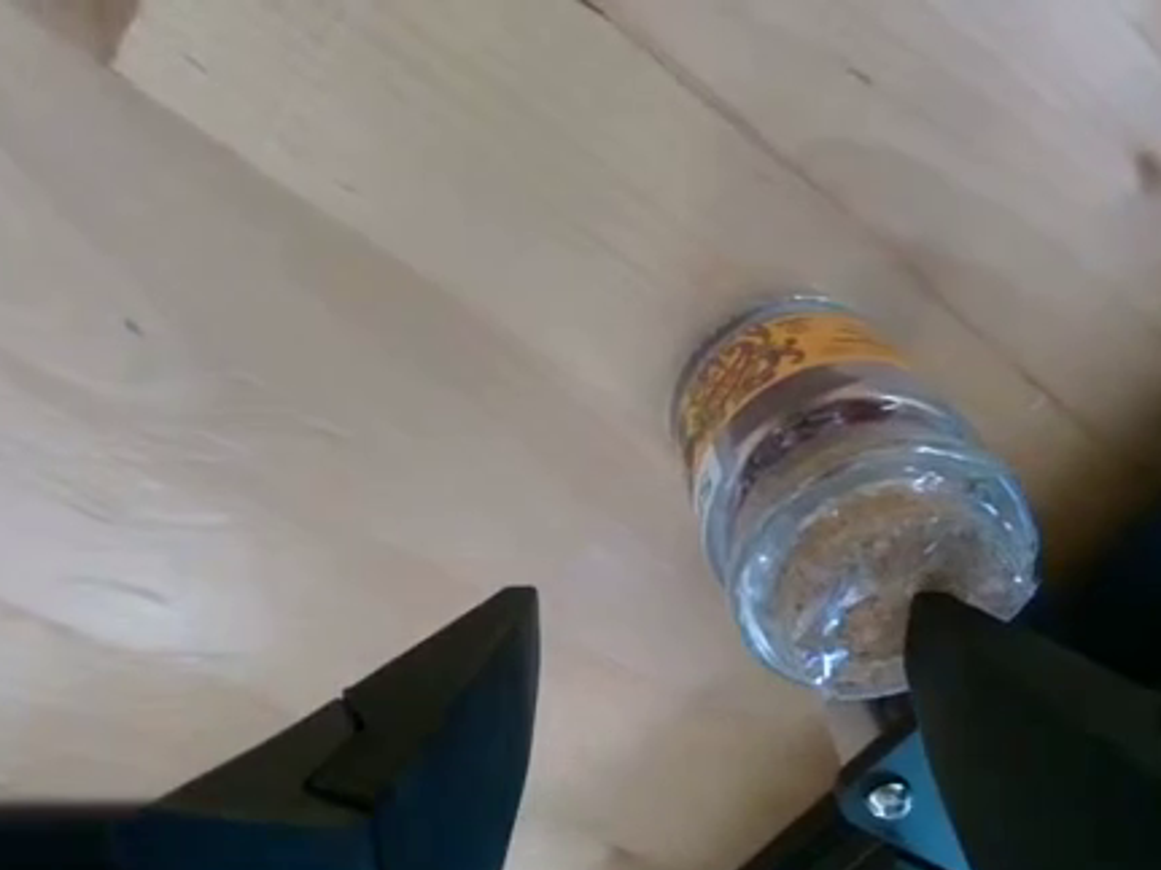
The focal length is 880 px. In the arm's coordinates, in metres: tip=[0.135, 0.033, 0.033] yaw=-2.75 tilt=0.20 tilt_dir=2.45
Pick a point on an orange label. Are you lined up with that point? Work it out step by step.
Orange label: at (801, 340)
Spot straight below the gripper: (731, 610)
Error right in the picture ~ 0.015 m
Error up in the picture ~ 0.022 m
Picture right, in the arm's axes = (cos(yaw), sin(yaw)) = (cos(-2.75), sin(-2.75)) = (-0.924, -0.382)
Picture up, in the arm's axes = (-sin(yaw), cos(yaw)) = (0.382, -0.924)
Move = error right * picture right + error up * picture up = 0.015 * (-0.924, -0.382) + 0.022 * (0.382, -0.924) = (-0.005, -0.026) m
Goal = tip + move = (0.135, 0.033) + (-0.005, -0.026) = (0.130, 0.007) m
Length of the move = sqrt((-0.005)**2 + (-0.026)**2) = 0.026 m
Lined up (within 0.02 m)? 0.026 >= 0.02, so no
